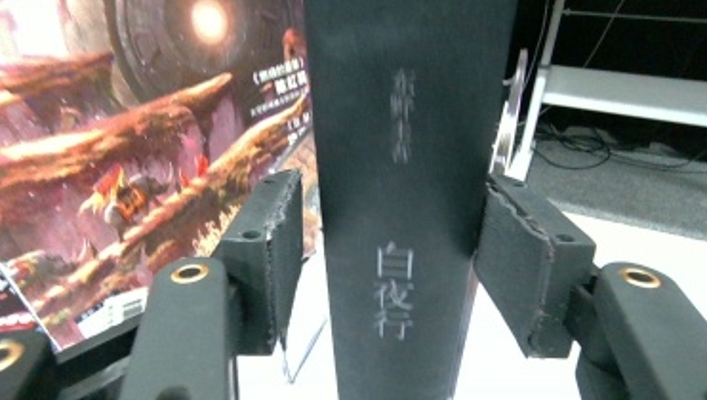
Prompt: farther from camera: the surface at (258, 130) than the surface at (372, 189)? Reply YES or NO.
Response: YES

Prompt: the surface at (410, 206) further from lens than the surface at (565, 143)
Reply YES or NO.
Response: NO

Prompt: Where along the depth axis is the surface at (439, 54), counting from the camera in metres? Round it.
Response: 0.07 m

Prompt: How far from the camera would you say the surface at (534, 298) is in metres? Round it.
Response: 0.08 m

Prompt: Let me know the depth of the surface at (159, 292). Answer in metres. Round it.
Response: 0.06 m

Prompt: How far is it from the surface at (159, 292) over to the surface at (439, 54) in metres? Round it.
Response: 0.06 m

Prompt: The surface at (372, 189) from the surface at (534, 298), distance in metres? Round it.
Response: 0.04 m

